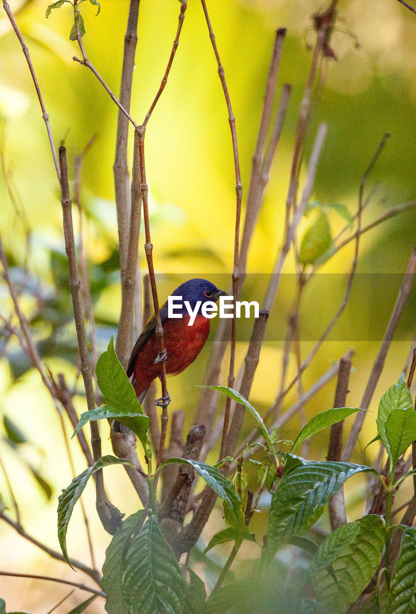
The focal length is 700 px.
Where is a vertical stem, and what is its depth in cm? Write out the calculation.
Position in the image: (154, 296)
Opposite edges: (142, 126), (156, 468)
Apparent span = √((156 − 142)² + (468 − 126)²) = 342 px
Actual span ≈ 20.5 cm
Distance = focal length × actual span / apparent span = 700 × 20.5 / 342 = 42.0 cm
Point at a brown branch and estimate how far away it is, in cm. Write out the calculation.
Position in the image: (74, 287)
Opposite edges: (59, 148), (111, 532)
Apparent span = √((111 − 59)² + (532 − 148)²) = 388 px
Actual span ≈ 24.6 cm
Distance = focal length × actual span / apparent span = 700 × 24.6 / 388 = 44.4 cm
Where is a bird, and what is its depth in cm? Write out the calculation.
Position in the image: (173, 339)
Opposite edges: (113, 429), (210, 282)
Apparent span = √((210 − 113)² + (429 − 282)²) = 176 px
Actual span ≈ 13.2 cm
Distance = focal length × actual span / apparent span = 700 × 13.2 / 176 = 52.5 cm
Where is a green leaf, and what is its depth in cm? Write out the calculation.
Position in the image: (118, 387)
Opposite edges: (103, 354), (145, 446)
Apparent span = √((145 − 103)² + (446 − 354)²) = 101 px
Actual span ≈ 5.9 cm
Distance = focal length × actual span / apparent span = 700 × 5.9 / 101 = 40.9 cm
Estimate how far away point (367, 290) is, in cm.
70.6
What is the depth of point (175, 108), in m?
0.729
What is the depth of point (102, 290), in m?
0.710
